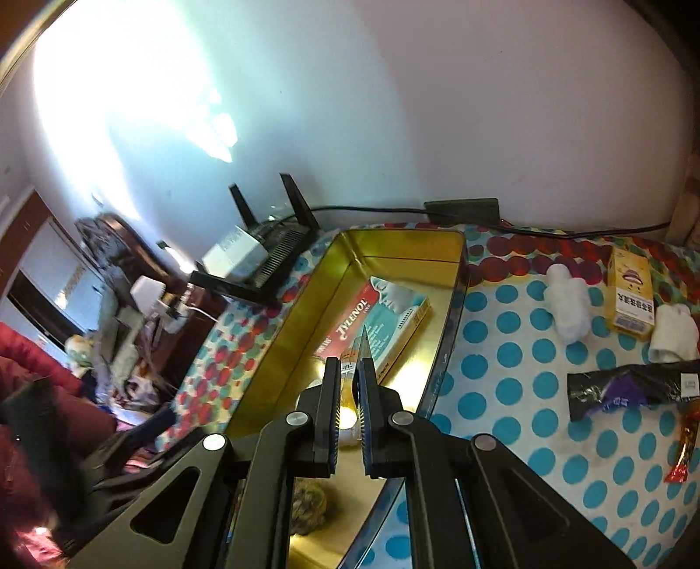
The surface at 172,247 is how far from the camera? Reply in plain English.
The surface at 172,247 sits 802 mm from the camera.
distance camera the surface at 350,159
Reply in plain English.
The surface at 350,159 has a depth from the camera of 321 mm.
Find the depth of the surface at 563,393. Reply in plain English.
The range from the camera to the surface at 563,393 is 159 mm.
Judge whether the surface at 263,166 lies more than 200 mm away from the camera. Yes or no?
Yes.
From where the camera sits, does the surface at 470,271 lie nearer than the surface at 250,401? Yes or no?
No.
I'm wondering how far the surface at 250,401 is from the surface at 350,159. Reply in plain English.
The distance of the surface at 350,159 from the surface at 250,401 is about 309 mm.
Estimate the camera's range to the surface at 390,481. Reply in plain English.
The estimated depth of the surface at 390,481 from the camera is 139 mm.
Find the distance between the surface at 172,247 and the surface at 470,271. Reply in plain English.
A straight line from the surface at 172,247 to the surface at 470,271 would be 946 mm long.
